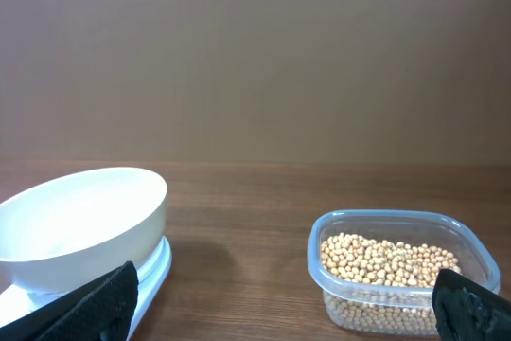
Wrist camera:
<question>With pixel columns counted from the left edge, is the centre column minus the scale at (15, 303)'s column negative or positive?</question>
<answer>positive</answer>
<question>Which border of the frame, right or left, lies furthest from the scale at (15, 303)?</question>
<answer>right</answer>
